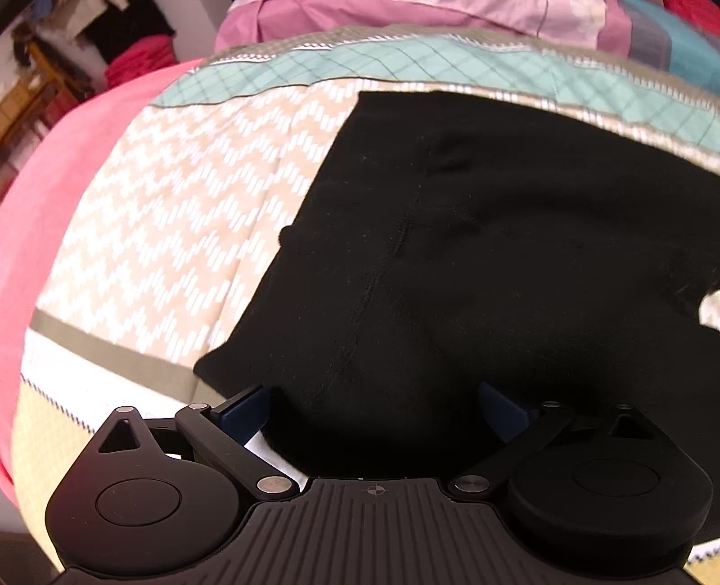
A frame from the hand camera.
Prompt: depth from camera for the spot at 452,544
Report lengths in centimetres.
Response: 4.5 cm.

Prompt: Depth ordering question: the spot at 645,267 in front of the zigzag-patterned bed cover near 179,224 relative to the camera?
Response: Yes.

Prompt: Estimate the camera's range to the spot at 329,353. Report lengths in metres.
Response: 0.162 m.

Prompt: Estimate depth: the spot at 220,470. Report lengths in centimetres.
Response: 6.8 cm.

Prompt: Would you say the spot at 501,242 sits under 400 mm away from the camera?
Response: Yes.

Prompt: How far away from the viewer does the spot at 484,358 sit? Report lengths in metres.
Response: 0.149 m.

